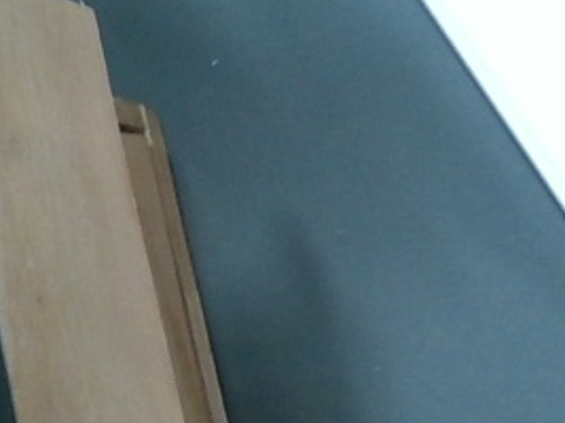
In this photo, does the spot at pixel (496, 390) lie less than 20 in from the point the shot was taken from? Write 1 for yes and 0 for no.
1

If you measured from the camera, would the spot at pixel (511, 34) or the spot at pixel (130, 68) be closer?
The spot at pixel (511, 34)

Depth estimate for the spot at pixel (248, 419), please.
16.7 in

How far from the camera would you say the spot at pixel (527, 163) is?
14.2 in

